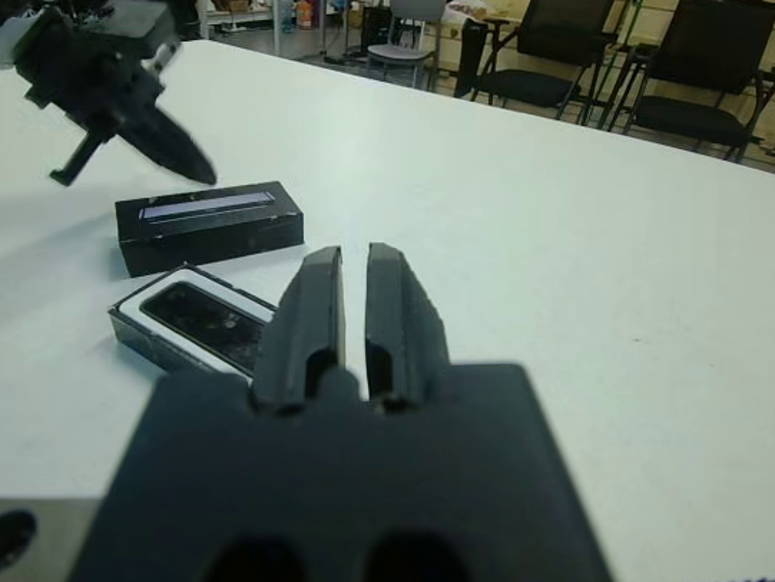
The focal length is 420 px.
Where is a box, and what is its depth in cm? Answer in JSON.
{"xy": [215, 225], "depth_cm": 26.9}
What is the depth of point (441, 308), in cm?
25.5
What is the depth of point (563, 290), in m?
0.28
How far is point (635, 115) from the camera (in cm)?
198.7
